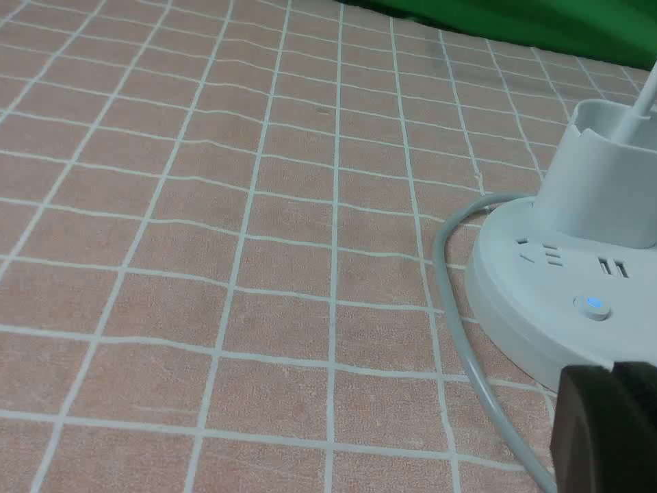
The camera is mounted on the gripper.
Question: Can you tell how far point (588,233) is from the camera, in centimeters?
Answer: I'd estimate 32.1 cm.

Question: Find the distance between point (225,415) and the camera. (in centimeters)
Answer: Roughly 25.1 cm.

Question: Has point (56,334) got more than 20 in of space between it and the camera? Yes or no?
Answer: No

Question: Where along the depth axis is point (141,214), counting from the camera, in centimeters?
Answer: It's 33.9 cm away.

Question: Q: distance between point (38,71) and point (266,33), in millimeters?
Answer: Roughly 191 mm.

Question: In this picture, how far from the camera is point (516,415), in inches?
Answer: Approximately 10.5 in.

